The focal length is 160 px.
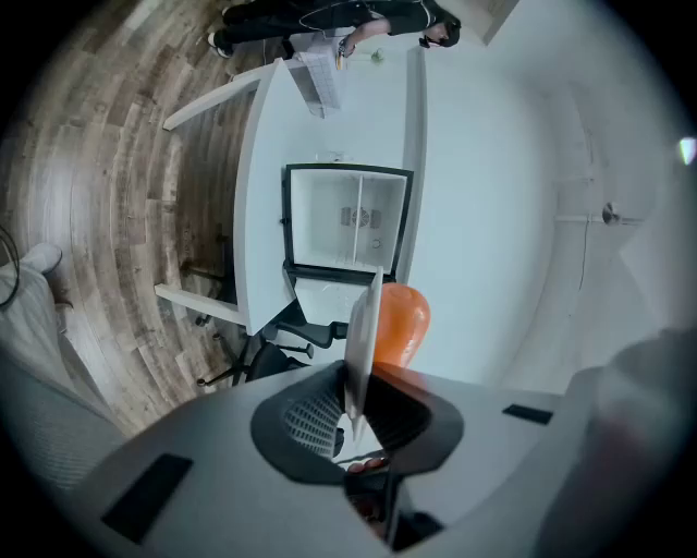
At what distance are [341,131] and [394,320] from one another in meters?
1.56

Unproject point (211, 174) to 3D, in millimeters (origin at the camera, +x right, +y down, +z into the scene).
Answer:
(-966, -734, 838)

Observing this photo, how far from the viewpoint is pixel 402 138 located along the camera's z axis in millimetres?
1092

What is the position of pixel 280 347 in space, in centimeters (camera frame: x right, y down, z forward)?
(-58.9, 58.4, 129.0)

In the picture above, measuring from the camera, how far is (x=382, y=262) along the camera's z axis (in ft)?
2.42

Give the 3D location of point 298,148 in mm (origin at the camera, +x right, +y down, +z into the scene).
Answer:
(-225, -583, 605)

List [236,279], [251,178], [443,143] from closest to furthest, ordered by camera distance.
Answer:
1. [251,178]
2. [236,279]
3. [443,143]

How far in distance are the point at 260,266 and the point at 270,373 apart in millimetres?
993

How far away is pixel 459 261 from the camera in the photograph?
125.5 centimetres

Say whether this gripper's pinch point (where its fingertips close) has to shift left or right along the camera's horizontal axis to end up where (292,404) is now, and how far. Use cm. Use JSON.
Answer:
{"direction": "left", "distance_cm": 3.2}

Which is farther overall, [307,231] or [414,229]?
[414,229]

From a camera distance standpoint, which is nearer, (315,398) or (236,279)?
(315,398)

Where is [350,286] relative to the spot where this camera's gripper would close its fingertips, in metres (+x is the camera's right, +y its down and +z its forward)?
(-0.004, -0.024, 0.562)

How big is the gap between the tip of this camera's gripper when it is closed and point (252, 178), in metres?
0.54

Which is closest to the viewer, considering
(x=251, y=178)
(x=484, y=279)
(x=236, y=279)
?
(x=251, y=178)

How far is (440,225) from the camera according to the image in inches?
47.37

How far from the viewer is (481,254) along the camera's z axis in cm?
121.7

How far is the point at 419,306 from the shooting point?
10.6 centimetres

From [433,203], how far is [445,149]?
1.650 ft

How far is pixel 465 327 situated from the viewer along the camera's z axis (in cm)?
140.9

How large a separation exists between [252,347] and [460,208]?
224.7 centimetres

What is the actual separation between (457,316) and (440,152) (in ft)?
4.84

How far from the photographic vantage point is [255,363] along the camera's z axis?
1020mm

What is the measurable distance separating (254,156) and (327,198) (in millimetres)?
408

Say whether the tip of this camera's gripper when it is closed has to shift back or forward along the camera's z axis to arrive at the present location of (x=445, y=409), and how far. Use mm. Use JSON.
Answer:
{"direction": "back", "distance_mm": 62}

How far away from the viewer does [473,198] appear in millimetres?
1117

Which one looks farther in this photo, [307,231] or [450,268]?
[450,268]
